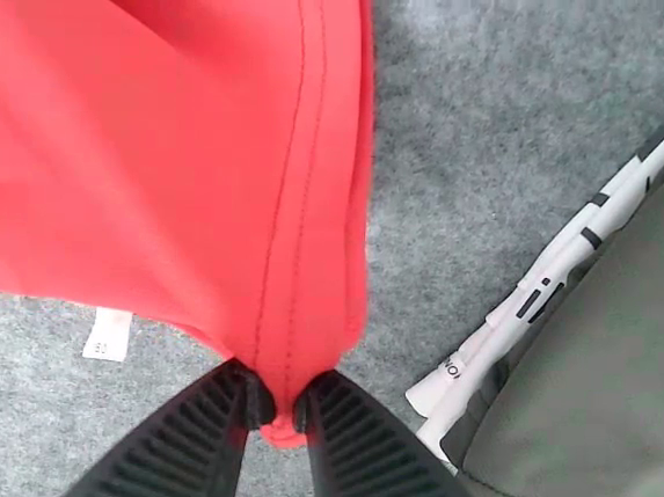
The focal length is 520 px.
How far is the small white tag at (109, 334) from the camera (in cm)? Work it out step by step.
Real size ≈ 1.5 cm
Opposite edges: (90, 331), (128, 338)
Size in pixels = √((128 - 90)² + (338 - 331)²) = 39 px
Distance = focal length × real size / size in pixels = 520 × 1.5 / 39 = 20.0 cm
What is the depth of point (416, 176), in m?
0.19
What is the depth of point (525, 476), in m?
0.18
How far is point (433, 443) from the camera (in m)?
0.21
